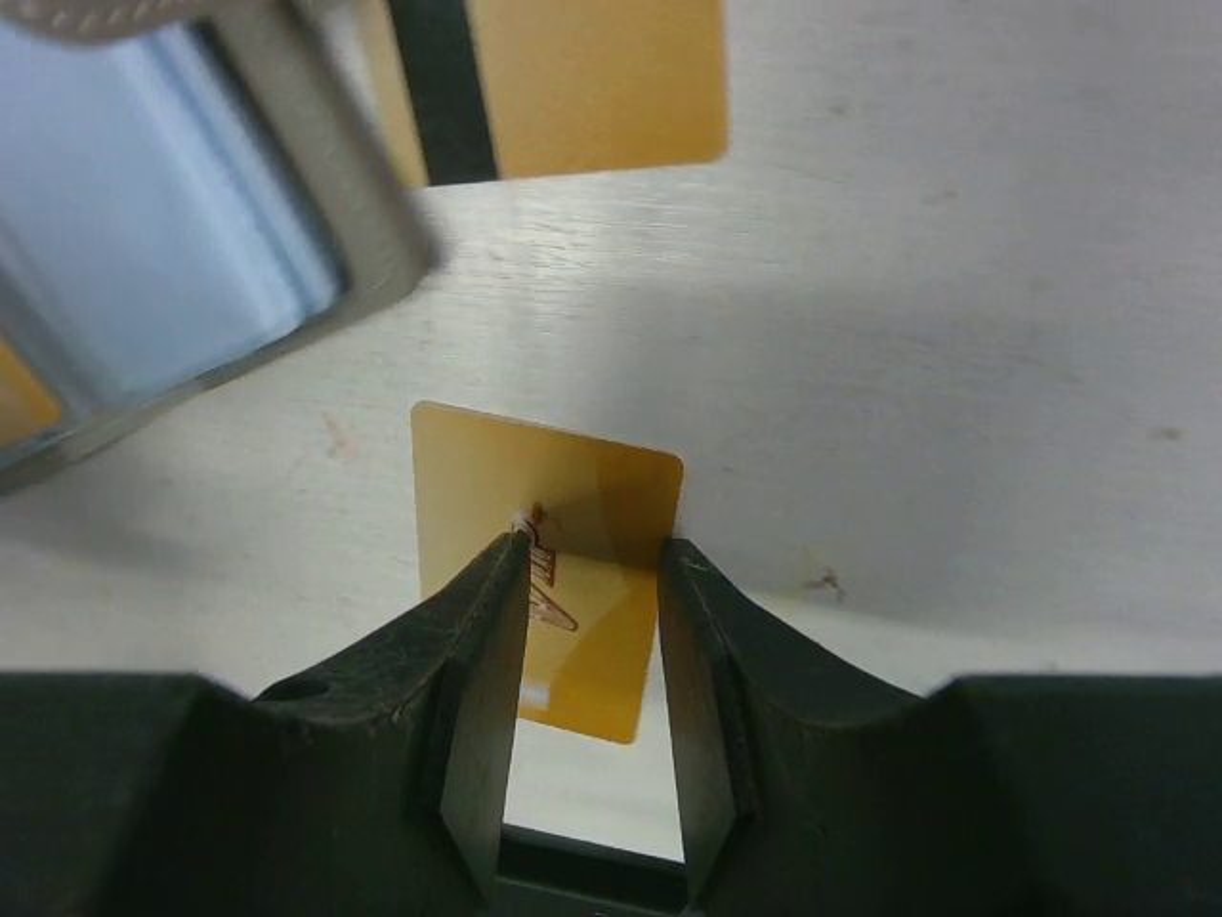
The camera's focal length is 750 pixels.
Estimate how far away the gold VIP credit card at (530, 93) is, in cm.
11.5
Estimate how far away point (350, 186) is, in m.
0.124
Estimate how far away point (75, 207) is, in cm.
13.1
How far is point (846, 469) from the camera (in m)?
0.131
